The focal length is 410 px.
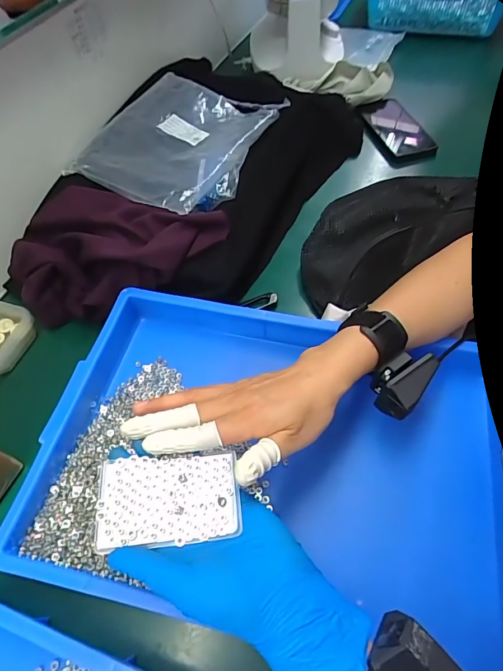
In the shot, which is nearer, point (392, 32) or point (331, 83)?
point (331, 83)

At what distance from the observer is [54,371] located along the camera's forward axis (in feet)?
1.648

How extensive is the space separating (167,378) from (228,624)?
0.260m

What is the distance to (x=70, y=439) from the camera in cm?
41.5

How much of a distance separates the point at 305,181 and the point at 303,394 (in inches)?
16.54

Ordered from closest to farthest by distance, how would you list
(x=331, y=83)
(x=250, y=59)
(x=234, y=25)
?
(x=331, y=83) → (x=250, y=59) → (x=234, y=25)

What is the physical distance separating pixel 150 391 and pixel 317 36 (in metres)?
0.741

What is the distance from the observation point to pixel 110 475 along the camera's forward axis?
29.0cm

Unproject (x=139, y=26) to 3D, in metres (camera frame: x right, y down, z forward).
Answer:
(-0.202, -0.558, 0.737)

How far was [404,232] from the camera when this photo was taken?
0.504m

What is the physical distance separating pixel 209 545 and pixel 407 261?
404mm

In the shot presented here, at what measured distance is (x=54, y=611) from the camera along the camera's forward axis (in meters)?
0.348

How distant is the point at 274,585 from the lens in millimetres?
243

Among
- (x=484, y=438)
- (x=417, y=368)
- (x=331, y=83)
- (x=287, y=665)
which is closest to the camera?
(x=287, y=665)

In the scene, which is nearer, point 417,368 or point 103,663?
point 103,663

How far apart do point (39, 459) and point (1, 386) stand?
145 mm

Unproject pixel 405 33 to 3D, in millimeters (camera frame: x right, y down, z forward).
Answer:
(326, -641, 867)

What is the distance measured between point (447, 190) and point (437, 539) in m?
0.398

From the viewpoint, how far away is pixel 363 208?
0.527 m

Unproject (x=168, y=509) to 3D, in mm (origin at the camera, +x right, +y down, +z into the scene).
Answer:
(-57, 119, 280)

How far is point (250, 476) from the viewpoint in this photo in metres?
0.270

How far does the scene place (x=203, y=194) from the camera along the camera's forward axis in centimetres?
51.9

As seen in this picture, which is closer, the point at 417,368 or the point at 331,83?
the point at 417,368
